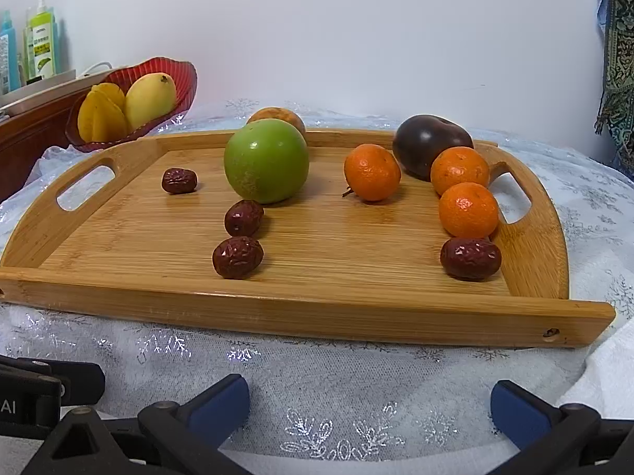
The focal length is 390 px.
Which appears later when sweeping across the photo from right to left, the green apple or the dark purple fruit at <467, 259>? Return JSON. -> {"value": "the green apple"}
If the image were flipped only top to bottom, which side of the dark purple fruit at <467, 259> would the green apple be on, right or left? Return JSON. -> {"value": "left"}
